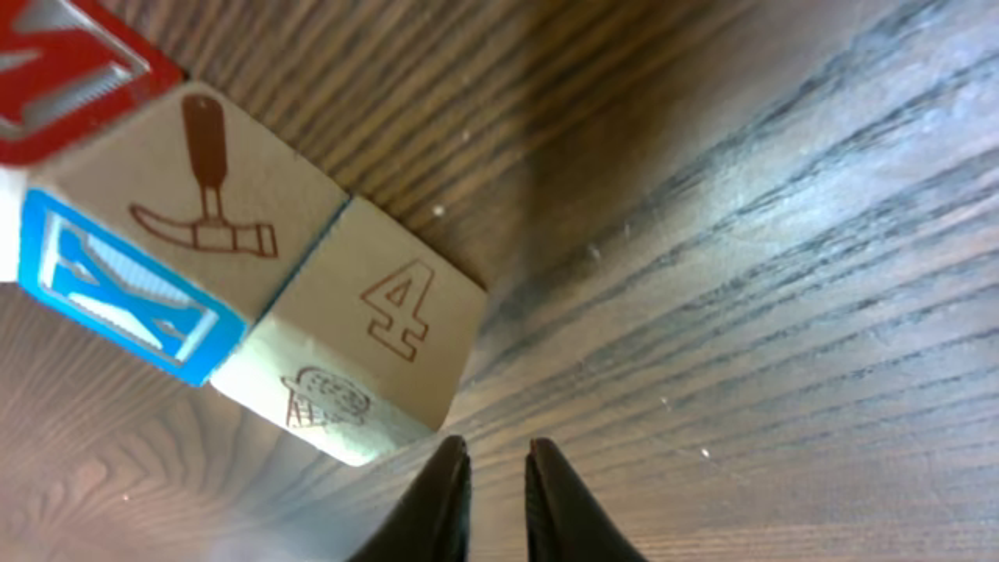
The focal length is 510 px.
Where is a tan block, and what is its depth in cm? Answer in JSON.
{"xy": [345, 367], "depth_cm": 7.3}
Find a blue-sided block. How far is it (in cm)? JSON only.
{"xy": [88, 273], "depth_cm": 6.7}
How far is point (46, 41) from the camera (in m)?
0.070
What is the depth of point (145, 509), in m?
0.287
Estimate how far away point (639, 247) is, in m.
0.082
